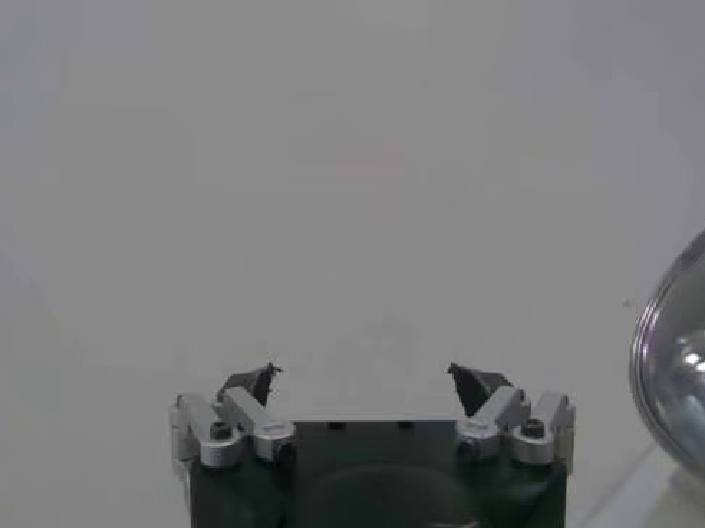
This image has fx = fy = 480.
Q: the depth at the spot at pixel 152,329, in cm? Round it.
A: The camera is 46 centimeters from the spot at pixel 152,329.
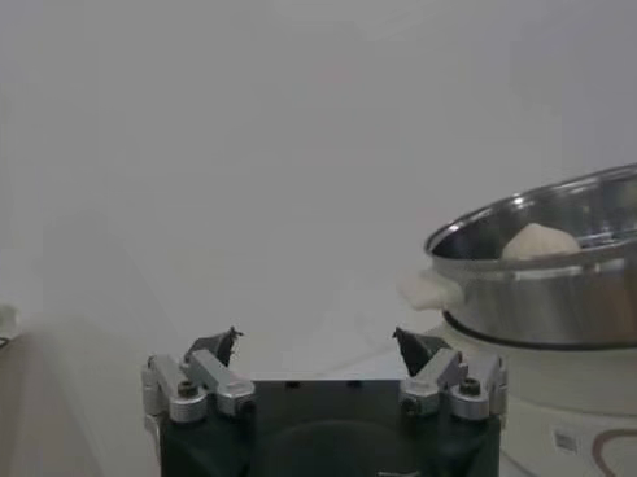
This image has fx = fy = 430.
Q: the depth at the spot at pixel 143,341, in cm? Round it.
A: The camera is 68 centimeters from the spot at pixel 143,341.
